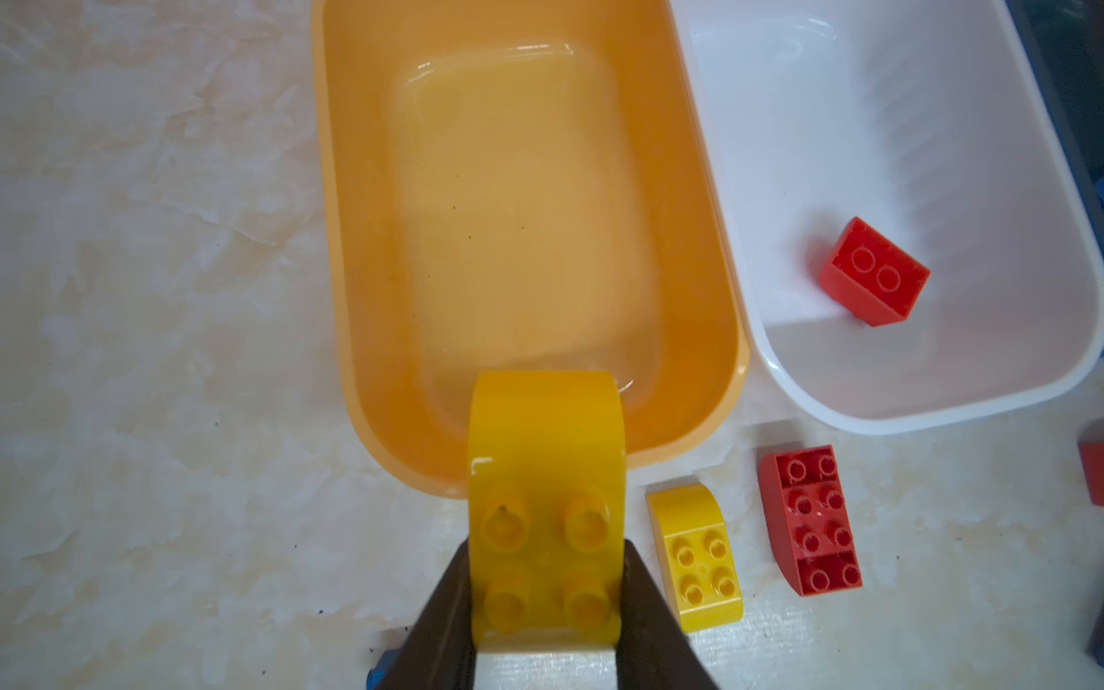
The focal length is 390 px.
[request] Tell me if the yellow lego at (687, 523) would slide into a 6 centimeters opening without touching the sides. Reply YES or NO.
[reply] YES
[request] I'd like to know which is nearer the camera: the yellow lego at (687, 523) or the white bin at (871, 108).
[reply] the yellow lego
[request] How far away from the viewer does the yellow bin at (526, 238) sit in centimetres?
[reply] 22.4 centimeters
